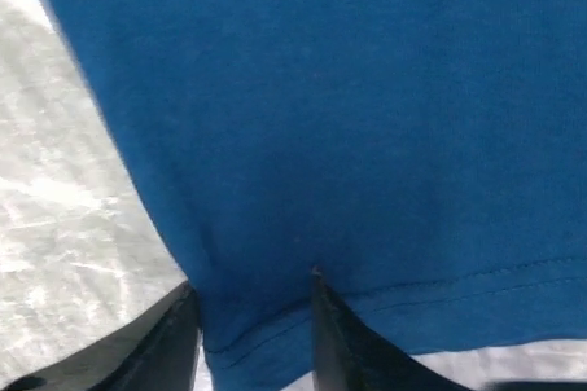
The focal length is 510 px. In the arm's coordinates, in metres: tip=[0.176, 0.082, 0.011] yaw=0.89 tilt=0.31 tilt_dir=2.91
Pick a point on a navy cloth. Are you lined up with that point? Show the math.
Navy cloth: pixel (424, 111)
Where the gripper would land: (253, 292)
Gap right in the picture: about 0.039 m
Gap up in the picture: about 0.056 m
Picture right, in the arm's axes = (cos(yaw), sin(yaw)) = (cos(0.89), sin(0.89)) = (0.629, 0.777)
Picture up, in the arm's axes = (-sin(yaw), cos(yaw)) = (-0.777, 0.629)
Move = gap right * picture right + gap up * picture up = 0.039 * (0.629, 0.777) + 0.056 * (-0.777, 0.629) = (-0.019, 0.066) m
New position = tip + move = (0.176, 0.082) + (-0.019, 0.066) = (0.157, 0.148) m
Distance to move = sqrt((-0.019)^2 + 0.066^2) = 0.069 m
Lined up (within 0.02 m)? 0.069 >= 0.02, so no
